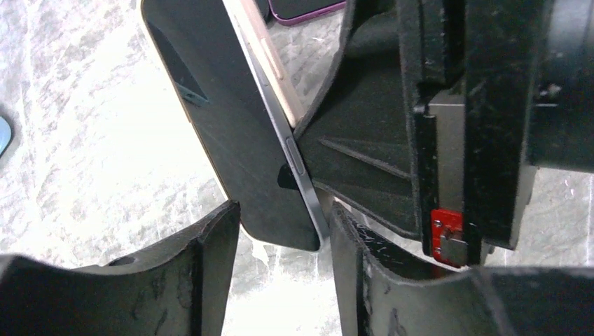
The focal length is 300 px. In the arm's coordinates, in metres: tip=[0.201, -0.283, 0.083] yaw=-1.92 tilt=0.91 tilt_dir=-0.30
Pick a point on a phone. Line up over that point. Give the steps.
Phone: at (199, 42)
Spot straight below the gripper: (283, 205)
Gap right in the image ≈ -0.035 m
Gap up in the image ≈ 0.072 m
Image right, in the arm's axes = (cos(yaw), sin(yaw)) = (cos(-1.92), sin(-1.92)) = (-0.342, -0.940)
Image up, in the arm's axes = (-sin(yaw), cos(yaw)) = (0.940, -0.342)
Move = gap right × image right + gap up × image up = -0.035 × (-0.342, -0.940) + 0.072 × (0.940, -0.342) = (0.080, 0.008) m
Target = tip + move = (0.201, -0.283) + (0.080, 0.008) = (0.281, -0.275) m
Length of the move = √(0.080² + 0.008²) = 0.080 m
Lined up before moving (within 0.02 m)? 0.080 ≥ 0.02, so no
